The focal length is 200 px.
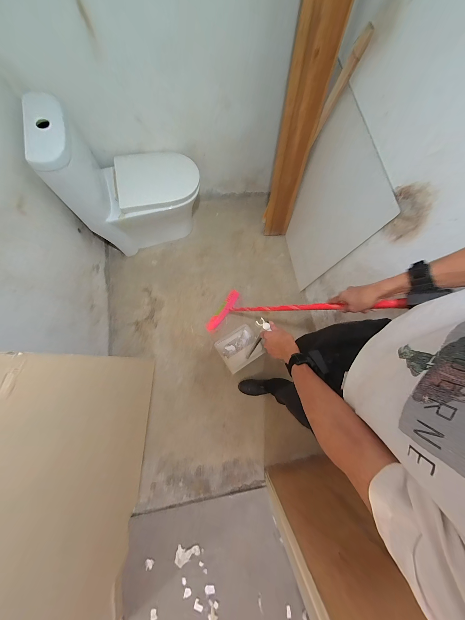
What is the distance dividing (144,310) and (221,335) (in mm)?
561

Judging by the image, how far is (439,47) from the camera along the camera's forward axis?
559 millimetres

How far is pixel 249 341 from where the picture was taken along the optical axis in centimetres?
138.3

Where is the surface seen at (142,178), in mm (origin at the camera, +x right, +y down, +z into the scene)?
(-575, -844, 1298)

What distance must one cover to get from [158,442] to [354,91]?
77.52 inches

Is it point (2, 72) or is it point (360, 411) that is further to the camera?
point (2, 72)

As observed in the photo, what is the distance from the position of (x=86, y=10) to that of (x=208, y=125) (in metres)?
0.576

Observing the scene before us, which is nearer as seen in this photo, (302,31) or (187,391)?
(302,31)

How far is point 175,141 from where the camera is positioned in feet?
4.060

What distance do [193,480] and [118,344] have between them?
0.947 m

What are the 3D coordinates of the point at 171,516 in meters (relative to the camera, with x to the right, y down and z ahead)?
(-0.356, 1.206, 1.184)

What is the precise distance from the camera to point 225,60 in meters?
0.822

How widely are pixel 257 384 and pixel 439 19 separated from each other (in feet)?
4.946

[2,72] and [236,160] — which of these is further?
[236,160]

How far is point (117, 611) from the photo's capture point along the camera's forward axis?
40.39 inches

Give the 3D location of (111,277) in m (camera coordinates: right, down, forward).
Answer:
(-0.869, -0.236, 1.457)

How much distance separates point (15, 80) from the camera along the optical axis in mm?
859

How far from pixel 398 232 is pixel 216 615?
2004mm

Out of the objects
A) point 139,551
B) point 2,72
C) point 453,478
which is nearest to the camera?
point 453,478

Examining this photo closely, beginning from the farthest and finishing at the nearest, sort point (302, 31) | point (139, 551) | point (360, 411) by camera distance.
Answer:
1. point (139, 551)
2. point (302, 31)
3. point (360, 411)

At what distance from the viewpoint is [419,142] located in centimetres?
71.0

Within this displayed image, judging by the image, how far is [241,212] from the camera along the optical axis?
1.723 metres

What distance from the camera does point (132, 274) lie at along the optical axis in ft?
4.865
